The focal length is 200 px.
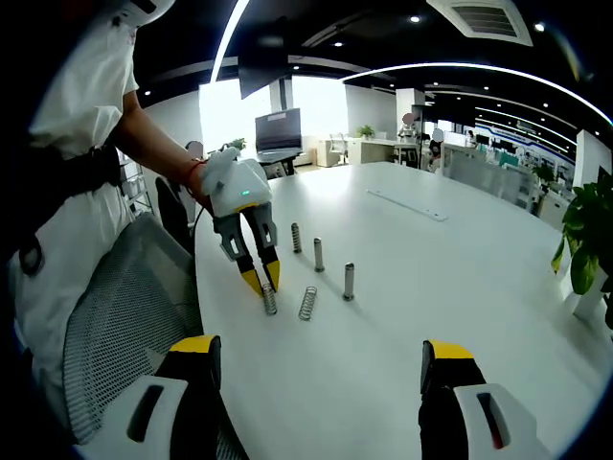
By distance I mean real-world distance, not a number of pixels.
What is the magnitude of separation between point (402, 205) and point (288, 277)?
1.385 feet

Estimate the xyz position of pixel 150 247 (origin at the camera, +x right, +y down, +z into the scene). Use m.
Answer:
(-0.306, 0.003, 0.288)

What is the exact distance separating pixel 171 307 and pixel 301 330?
207 millimetres

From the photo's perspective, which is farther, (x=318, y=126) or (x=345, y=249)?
(x=318, y=126)

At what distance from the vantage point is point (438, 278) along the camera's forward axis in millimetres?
295

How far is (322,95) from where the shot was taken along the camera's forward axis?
13.527ft

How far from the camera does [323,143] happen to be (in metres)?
4.363

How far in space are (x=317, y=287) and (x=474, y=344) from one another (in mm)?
248

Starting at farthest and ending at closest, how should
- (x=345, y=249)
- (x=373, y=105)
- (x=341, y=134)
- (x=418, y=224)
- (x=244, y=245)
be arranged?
(x=373, y=105) > (x=341, y=134) > (x=418, y=224) > (x=345, y=249) > (x=244, y=245)

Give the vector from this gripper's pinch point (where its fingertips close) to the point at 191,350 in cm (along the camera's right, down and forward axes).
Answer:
(-8.6, 0.7, -2.2)

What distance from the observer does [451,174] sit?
93.7 centimetres

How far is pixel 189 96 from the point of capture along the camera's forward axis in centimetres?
275.7

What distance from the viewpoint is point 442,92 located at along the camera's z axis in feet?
12.764

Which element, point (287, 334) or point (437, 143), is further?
point (437, 143)

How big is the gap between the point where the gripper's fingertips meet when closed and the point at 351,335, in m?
0.120

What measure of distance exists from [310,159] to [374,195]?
462.0cm

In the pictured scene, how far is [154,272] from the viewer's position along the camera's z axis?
0.860 feet

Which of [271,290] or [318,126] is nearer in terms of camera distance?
[271,290]

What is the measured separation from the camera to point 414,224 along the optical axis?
0.458 m

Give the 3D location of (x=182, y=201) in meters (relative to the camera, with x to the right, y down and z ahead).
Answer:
(-0.789, -0.263, 1.001)

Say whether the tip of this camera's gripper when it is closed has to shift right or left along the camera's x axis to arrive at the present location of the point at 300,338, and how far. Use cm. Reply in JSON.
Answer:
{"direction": "left", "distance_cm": 2.2}

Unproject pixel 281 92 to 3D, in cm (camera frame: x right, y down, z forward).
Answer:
(-18.9, -84.4, 87.4)

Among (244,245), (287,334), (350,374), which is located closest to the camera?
(350,374)

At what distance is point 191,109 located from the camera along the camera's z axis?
2.919 metres

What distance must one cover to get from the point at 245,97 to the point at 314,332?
1.344m

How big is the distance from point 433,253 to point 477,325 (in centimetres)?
18.1

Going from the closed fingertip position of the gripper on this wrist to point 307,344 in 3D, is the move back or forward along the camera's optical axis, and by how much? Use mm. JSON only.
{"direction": "forward", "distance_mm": 96}
